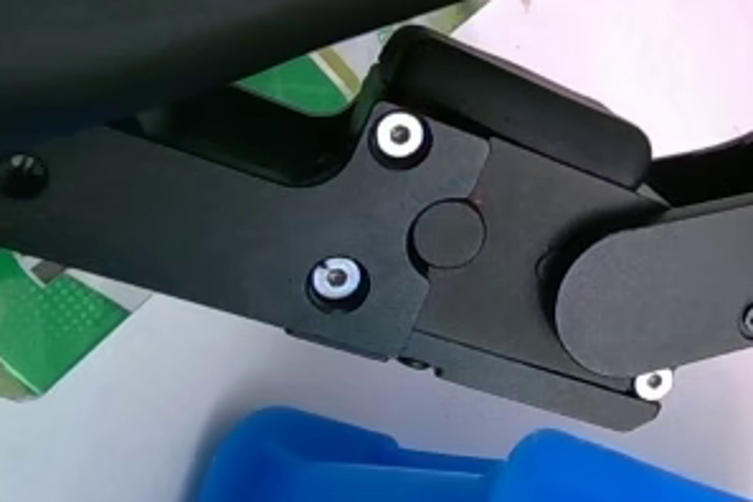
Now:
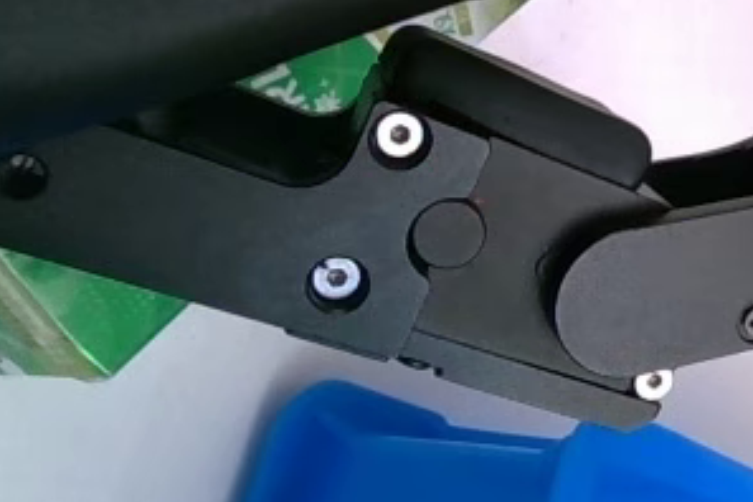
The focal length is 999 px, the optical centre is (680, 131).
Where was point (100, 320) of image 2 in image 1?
[28, 339]
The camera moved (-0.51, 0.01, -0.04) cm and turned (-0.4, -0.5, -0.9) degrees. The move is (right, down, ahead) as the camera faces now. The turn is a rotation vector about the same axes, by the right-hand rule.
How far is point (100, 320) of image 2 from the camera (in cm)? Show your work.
Same point in image 1: (28, 339)
Lens distortion: too large to triangulate
Depth: about 8.5 cm
